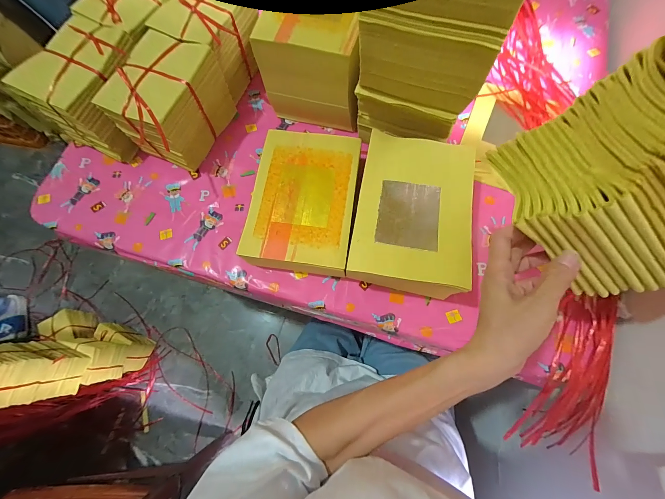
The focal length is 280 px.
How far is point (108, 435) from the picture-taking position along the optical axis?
3.700 ft

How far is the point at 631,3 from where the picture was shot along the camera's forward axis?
57.7 centimetres

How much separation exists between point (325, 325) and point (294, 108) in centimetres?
45.7

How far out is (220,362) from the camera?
3.684ft

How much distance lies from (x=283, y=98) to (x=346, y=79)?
0.472 ft

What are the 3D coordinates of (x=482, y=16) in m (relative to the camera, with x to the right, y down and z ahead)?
(0.154, -0.240, 0.291)

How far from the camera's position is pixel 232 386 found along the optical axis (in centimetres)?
110.8

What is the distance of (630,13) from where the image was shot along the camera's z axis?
0.571 meters

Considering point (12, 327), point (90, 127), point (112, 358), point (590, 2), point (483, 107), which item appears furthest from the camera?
point (12, 327)

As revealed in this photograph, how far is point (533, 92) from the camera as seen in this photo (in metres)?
0.554

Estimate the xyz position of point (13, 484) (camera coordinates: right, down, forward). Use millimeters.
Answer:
(-1151, 848, 1020)

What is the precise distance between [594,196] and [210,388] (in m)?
1.263

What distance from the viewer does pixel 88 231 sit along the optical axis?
49.1 cm

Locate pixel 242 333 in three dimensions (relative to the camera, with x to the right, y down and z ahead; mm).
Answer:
(-372, 347, 1167)

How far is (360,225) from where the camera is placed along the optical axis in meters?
0.407

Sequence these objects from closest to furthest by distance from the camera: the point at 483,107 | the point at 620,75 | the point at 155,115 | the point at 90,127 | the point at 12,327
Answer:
the point at 620,75
the point at 155,115
the point at 90,127
the point at 483,107
the point at 12,327

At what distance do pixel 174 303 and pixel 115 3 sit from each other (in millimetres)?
1030

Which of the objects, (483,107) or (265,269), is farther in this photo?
(483,107)

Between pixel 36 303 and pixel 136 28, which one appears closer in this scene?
pixel 136 28

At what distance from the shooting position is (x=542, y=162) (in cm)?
25.5

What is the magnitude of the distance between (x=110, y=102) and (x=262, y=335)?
930 millimetres

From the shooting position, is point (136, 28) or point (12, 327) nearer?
point (136, 28)

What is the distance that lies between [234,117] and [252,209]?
244 millimetres
